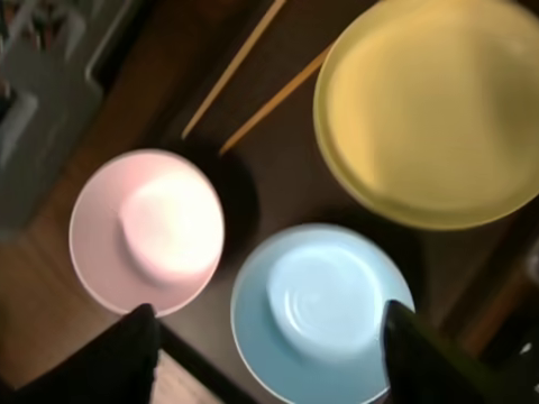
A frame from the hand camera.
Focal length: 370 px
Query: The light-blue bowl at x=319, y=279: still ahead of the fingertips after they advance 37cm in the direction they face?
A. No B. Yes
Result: A
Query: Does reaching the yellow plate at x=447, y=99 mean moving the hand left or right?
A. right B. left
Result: A
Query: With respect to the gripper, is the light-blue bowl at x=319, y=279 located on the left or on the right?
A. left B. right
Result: B
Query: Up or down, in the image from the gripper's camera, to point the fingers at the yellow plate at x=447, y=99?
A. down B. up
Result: B
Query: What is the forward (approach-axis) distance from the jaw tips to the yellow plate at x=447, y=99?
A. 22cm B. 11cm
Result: A
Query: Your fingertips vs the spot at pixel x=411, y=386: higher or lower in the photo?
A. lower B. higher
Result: B
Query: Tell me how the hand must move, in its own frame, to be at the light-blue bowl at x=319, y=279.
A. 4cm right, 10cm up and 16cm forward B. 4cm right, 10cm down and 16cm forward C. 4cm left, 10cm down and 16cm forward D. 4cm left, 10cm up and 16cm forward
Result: B
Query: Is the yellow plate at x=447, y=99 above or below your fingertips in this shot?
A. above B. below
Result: A
